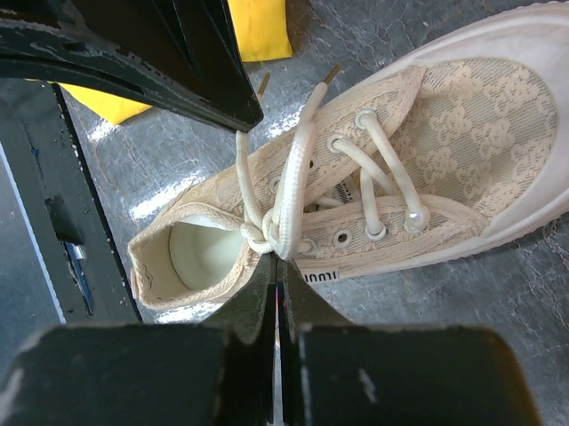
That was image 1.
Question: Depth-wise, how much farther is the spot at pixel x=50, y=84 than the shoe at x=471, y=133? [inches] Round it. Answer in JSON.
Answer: {"estimate_in": 7}

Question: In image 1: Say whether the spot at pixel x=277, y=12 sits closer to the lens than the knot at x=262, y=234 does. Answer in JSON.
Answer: {"estimate": false}

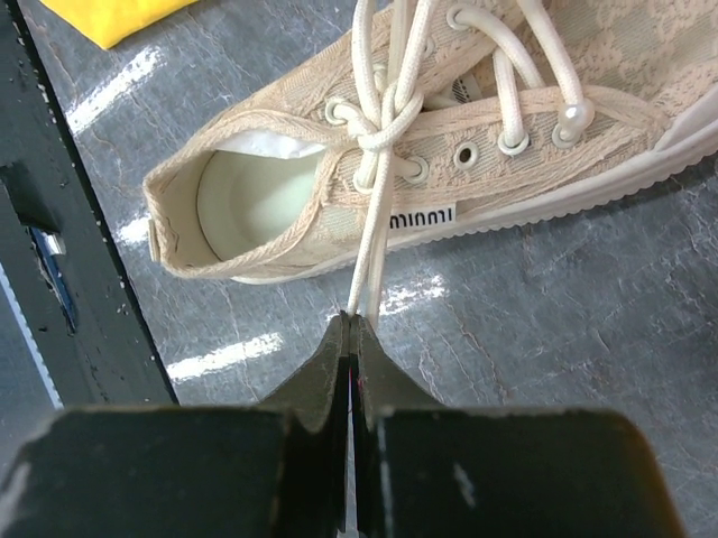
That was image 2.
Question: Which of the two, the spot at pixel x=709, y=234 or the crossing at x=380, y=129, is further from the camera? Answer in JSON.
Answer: {"estimate": "spot at pixel x=709, y=234"}

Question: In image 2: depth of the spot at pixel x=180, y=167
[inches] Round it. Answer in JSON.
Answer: {"estimate_in": 6}

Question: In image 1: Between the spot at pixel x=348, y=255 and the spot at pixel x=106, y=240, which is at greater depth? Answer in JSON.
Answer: {"estimate": "spot at pixel x=106, y=240"}

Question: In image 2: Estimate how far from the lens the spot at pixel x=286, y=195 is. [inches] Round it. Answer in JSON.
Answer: {"estimate_in": 7}

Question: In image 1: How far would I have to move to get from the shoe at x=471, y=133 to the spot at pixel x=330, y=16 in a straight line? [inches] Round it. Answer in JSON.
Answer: {"estimate_in": 4}

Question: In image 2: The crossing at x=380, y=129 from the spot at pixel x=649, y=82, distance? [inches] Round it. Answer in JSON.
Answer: {"estimate_in": 3}

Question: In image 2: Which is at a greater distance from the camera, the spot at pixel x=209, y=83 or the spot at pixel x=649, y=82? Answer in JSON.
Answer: {"estimate": "spot at pixel x=209, y=83"}

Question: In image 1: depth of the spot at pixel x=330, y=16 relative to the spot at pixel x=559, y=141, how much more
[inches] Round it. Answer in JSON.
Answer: {"estimate_in": 3}

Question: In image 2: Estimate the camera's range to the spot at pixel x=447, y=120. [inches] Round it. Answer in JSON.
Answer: {"estimate_in": 5}

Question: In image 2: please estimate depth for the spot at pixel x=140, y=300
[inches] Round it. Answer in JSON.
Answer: {"estimate_in": 11}

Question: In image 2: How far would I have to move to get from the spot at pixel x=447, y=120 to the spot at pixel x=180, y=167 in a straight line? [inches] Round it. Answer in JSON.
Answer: {"estimate_in": 4}

